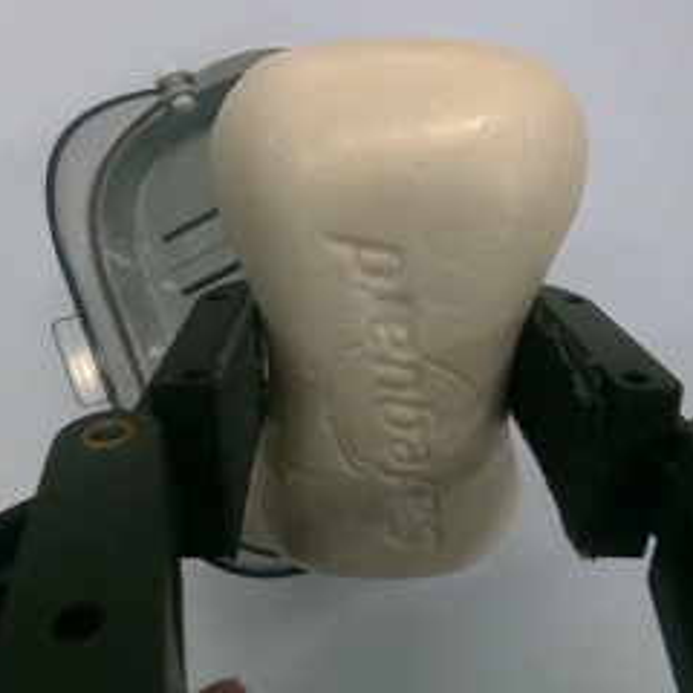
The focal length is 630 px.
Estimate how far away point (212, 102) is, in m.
0.162
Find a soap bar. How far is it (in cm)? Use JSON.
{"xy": [397, 154], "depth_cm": 8.2}
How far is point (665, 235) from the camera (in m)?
0.201
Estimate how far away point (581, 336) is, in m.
0.089
